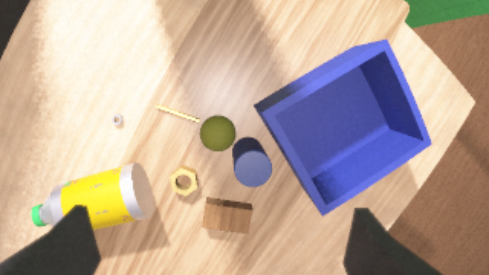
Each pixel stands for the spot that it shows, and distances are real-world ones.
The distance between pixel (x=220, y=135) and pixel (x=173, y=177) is 3.4 inches.
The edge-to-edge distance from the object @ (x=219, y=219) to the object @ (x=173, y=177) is 0.8 inches.
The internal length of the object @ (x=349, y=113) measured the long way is 5.3 inches.
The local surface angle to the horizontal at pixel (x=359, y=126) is 0°.
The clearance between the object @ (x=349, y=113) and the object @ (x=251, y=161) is 0.7 inches.
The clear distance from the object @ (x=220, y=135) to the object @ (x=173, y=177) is 1.5 inches.
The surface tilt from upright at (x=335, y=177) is 0°.
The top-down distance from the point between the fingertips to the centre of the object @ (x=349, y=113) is 5.4 inches.
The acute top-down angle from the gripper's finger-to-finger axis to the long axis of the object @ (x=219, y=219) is 10°.
